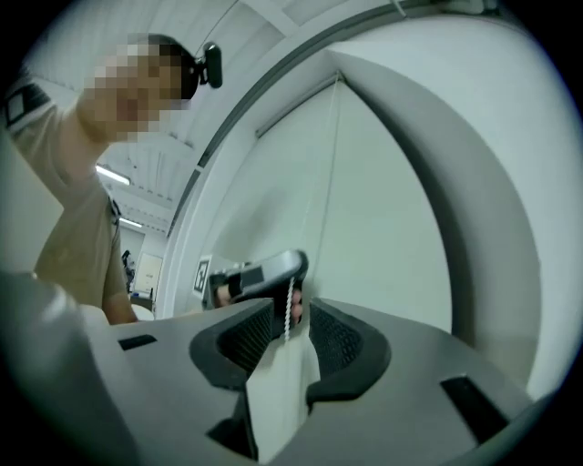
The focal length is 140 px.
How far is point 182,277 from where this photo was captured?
24.08 inches

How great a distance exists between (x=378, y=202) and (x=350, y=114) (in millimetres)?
378

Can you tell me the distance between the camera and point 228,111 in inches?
42.51

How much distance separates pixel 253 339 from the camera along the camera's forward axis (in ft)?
0.264

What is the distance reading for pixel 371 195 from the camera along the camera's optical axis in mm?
212

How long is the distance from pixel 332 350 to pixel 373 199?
22.0cm

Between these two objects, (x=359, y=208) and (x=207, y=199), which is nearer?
(x=359, y=208)

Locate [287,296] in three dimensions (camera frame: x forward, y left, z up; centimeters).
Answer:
(16.6, 0.1, -8.5)

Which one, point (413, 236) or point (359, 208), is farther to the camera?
point (359, 208)

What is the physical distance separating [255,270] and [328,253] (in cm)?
13.1

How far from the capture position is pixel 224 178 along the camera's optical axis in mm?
935

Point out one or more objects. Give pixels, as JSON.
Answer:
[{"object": "chain", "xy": [288, 313]}]

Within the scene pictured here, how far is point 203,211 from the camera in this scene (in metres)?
0.791

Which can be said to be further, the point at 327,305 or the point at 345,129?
the point at 345,129

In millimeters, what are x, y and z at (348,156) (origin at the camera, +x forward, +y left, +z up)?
(286, -142, 173)

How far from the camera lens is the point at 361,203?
220 mm

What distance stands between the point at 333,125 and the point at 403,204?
38.2 centimetres

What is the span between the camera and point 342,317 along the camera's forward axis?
0.070 metres
